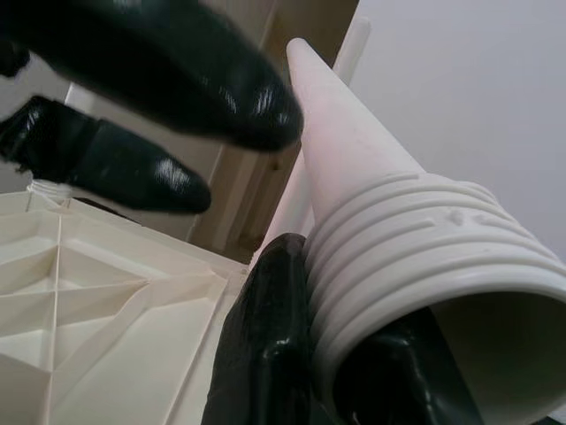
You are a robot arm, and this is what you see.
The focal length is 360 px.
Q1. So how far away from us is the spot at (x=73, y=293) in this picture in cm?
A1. 34.2 centimetres

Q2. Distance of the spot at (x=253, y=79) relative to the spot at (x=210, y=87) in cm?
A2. 0.8 centimetres

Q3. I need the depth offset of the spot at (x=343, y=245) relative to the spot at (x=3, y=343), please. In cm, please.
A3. -20.0 centimetres

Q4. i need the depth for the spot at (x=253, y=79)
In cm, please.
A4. 6.7 centimetres

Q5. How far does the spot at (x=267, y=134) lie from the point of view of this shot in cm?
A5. 7.2 centimetres

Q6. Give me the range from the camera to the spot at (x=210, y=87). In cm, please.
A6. 6.4 centimetres

